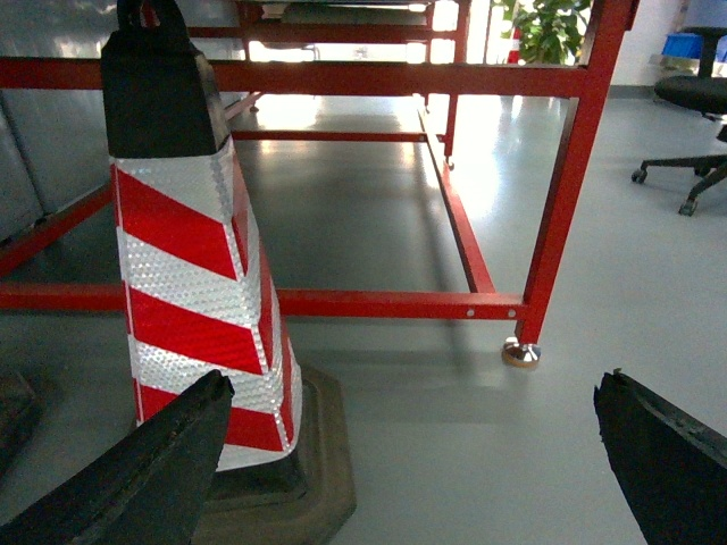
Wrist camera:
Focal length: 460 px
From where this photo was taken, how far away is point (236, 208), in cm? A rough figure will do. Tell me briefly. Along the camera's viewing axis, point (236, 208) is 50 cm out.
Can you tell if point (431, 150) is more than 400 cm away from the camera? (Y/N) N.
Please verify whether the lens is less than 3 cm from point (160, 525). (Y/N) N.
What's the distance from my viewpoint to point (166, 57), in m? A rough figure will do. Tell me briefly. Along the camera's viewing axis, point (166, 57) is 0.42 m out.
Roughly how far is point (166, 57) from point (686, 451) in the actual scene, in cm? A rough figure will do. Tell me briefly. Point (166, 57) and point (686, 451) are 48 cm apart.
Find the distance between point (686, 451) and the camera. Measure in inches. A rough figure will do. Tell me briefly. The camera is separated from point (686, 451) by 3 in.
